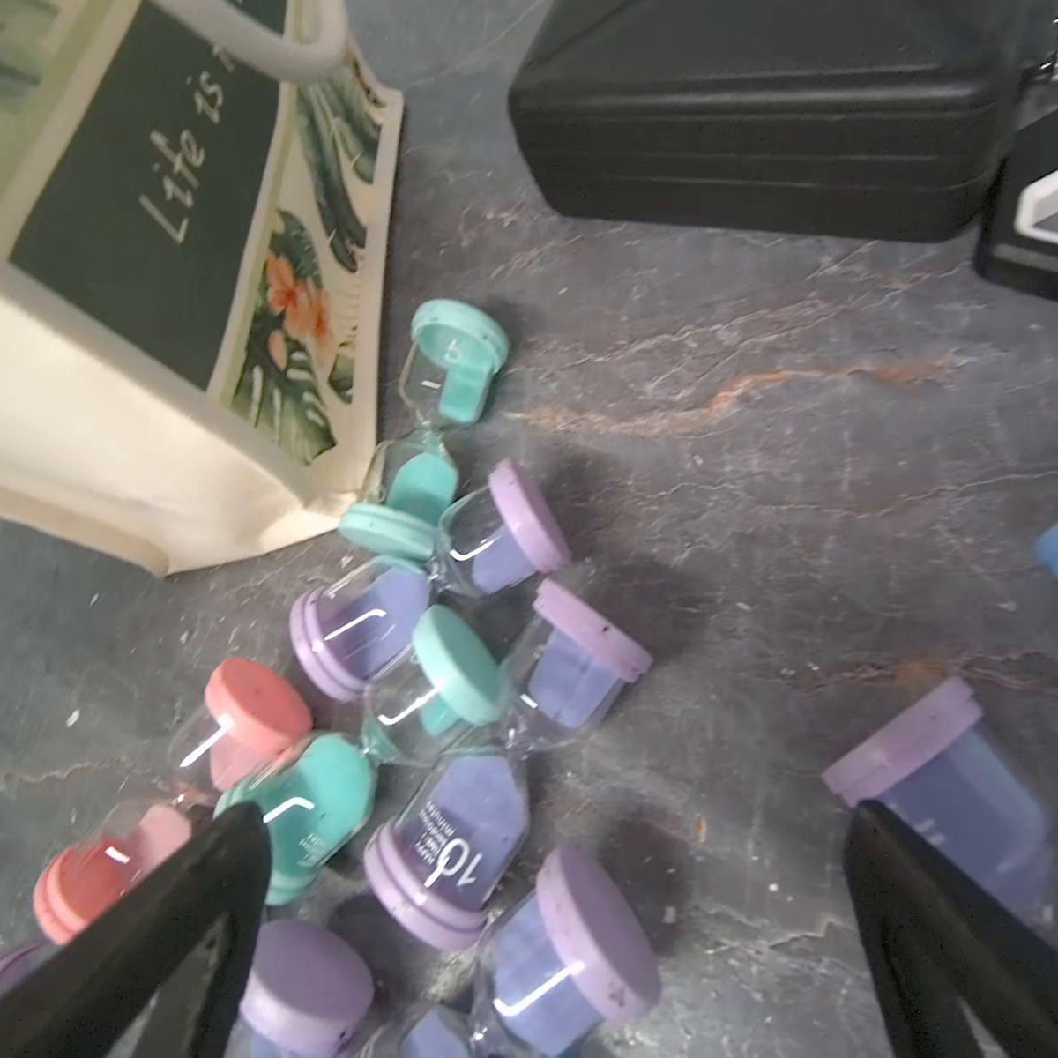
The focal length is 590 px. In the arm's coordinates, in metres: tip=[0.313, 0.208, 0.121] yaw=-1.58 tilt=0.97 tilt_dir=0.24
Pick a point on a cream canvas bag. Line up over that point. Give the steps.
Cream canvas bag: pixel (58, 226)
Spot straight below the gripper: (679, 842)
Offset right in the picture ≈ -0.135 m
Offset up in the picture ≈ 0.141 m
Picture right, in the arm's axes = (cos(yaw), sin(yaw)) = (cos(-1.58), sin(-1.58)) = (-0.009, -1.000)
Picture up, in the arm's axes = (-sin(yaw), cos(yaw)) = (1.000, -0.009)
Move = offset right × picture right + offset up × picture up = -0.135 × (-0.009, -1.000) + 0.141 × (1.000, -0.009) = (0.142, 0.134) m
Target = tip + move = (0.313, 0.208) + (0.142, 0.134) = (0.455, 0.342) m
Distance to move = √(0.142² + 0.134²) = 0.195 m
Lined up to begin with (within 0.02 m)? 0.195 ≥ 0.02, so no
